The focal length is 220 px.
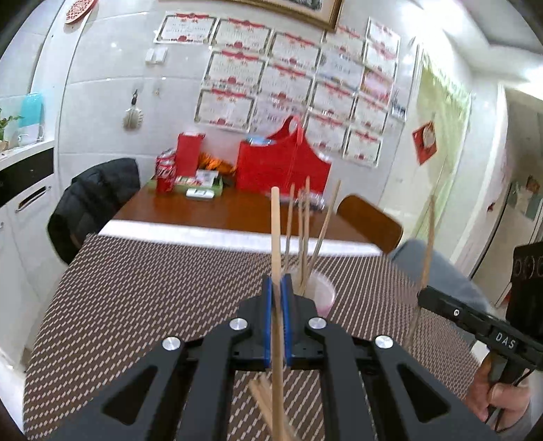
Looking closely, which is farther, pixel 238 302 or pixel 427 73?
pixel 427 73

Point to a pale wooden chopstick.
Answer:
(276, 231)

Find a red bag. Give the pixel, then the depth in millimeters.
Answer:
(279, 165), 885 millimeters

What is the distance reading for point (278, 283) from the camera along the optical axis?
4.76 inches

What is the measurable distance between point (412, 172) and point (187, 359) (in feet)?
6.335

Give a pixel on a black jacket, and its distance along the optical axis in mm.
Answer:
(94, 200), 467 mm

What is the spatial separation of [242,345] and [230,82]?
41.83 inches

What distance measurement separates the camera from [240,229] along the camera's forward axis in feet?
1.909

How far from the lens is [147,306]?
0.272m

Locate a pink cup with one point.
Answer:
(323, 294)

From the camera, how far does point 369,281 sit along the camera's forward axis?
1.593 feet

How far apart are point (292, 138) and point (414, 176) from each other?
1.332 metres

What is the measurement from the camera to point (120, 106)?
74.2cm

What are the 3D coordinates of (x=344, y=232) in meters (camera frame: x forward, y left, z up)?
(0.747, -0.264, -0.044)

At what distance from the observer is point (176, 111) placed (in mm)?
846

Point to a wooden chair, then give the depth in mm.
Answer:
(370,221), 944 mm

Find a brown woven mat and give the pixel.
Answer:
[150,290]

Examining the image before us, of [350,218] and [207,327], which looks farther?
[350,218]

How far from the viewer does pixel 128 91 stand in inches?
28.45

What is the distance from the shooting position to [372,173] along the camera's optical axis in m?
1.268

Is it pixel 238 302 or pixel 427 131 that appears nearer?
pixel 238 302

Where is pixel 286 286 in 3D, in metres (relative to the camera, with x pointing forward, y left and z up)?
(0.106, -0.008, -0.034)

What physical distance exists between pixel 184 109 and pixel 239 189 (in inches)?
18.81
